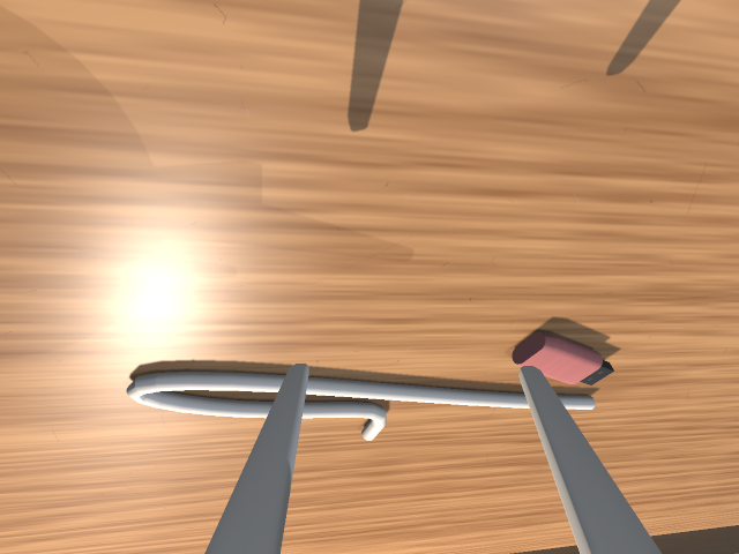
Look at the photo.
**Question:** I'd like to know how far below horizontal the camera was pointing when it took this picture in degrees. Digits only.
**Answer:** 43

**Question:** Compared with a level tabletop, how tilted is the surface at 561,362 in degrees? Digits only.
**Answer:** 0

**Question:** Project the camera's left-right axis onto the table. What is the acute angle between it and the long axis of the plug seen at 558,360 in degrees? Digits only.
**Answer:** 35

